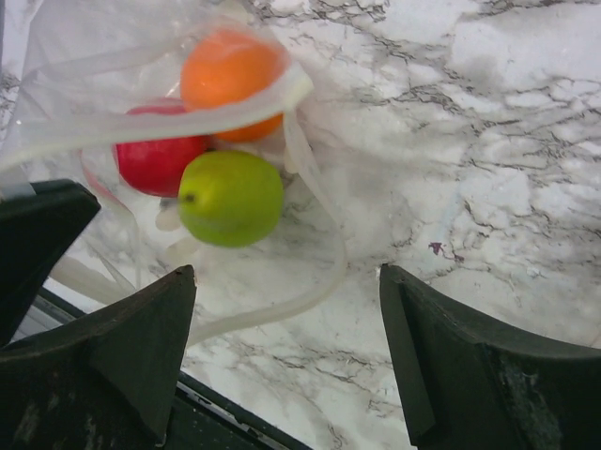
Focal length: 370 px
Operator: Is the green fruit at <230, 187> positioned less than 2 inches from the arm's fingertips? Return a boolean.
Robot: False
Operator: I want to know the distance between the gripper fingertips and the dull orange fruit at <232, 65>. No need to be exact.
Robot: About 6 inches.
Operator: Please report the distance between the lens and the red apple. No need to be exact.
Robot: About 10 inches.
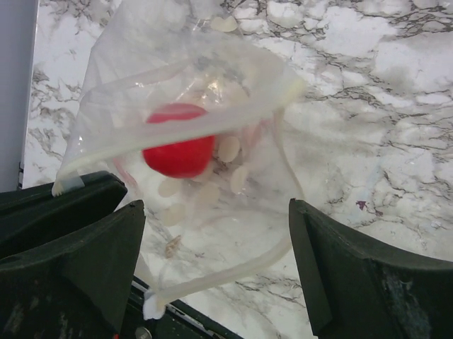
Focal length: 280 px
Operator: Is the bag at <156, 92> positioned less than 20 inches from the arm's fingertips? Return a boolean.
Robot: True
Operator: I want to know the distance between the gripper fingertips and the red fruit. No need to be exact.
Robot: About 5 inches.
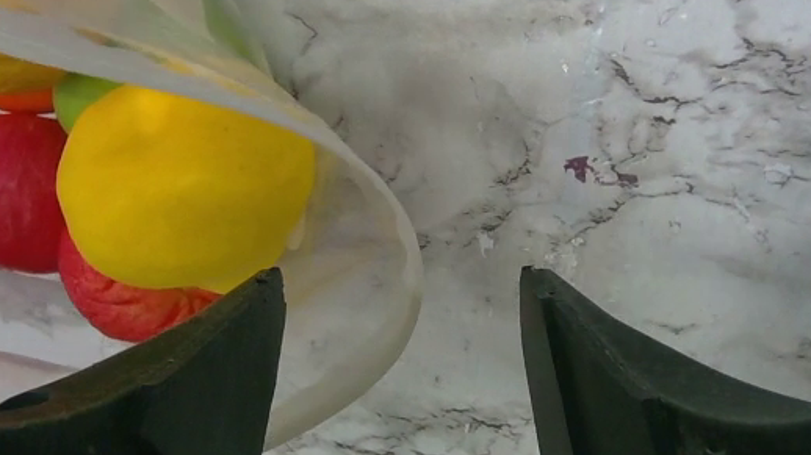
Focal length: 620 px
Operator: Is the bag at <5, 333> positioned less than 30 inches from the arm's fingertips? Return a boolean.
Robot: True
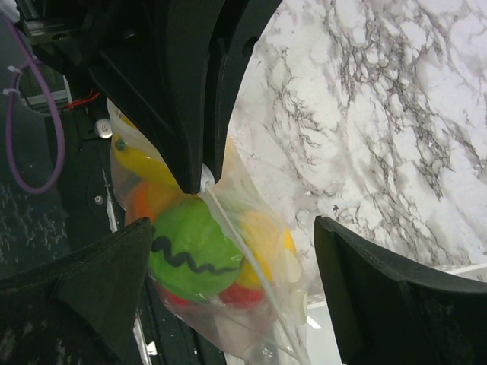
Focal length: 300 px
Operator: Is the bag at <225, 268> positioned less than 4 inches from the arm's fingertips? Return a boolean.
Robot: True
